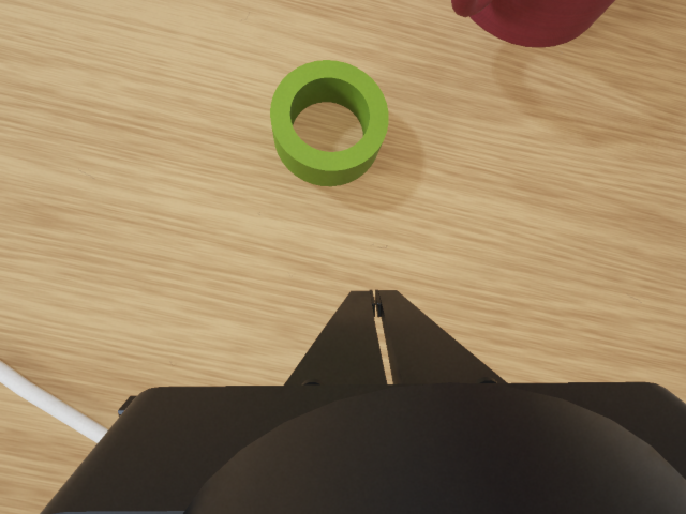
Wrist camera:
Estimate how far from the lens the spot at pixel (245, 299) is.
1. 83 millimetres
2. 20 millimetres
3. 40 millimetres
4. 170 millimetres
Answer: 4.
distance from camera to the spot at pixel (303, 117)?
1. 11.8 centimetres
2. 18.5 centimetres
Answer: 2.
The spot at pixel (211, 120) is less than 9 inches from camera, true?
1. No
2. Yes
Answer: 2.
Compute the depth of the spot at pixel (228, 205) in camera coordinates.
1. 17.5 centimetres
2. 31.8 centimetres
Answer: 1.
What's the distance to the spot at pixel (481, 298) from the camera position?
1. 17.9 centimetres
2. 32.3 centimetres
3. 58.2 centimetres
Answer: 1.
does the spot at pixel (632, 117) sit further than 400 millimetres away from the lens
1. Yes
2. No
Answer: 2.
